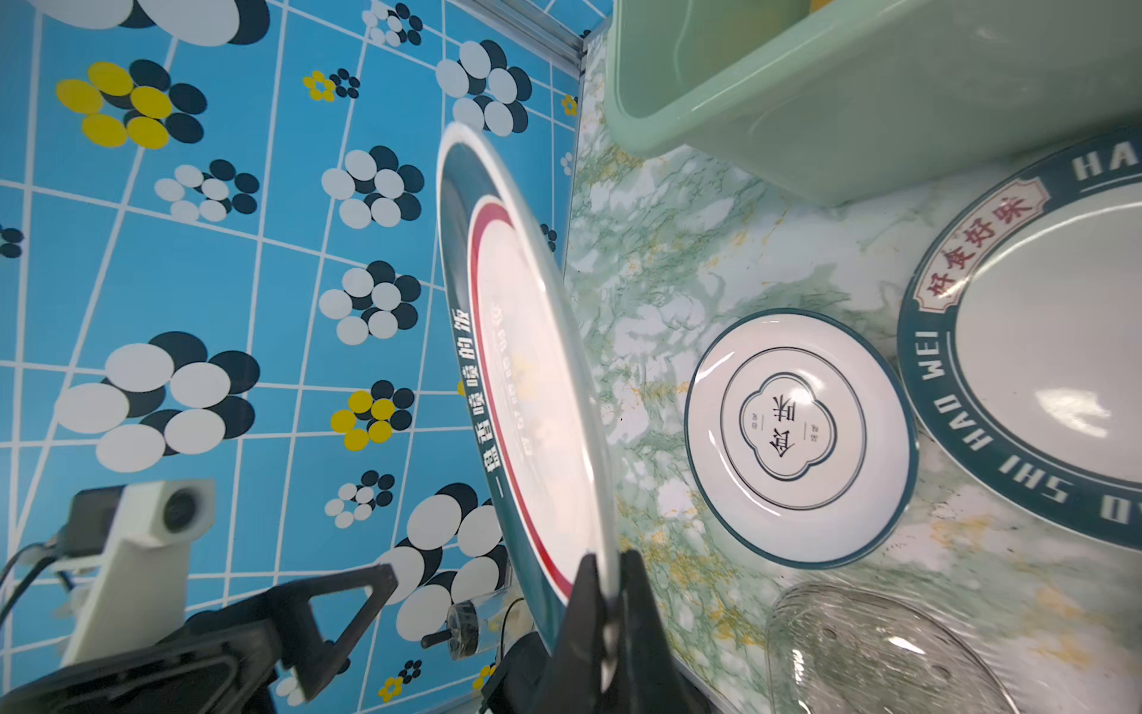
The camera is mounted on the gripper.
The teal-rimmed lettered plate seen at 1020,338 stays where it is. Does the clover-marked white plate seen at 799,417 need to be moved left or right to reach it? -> right
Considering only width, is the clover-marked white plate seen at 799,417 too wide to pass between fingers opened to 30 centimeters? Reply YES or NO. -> NO
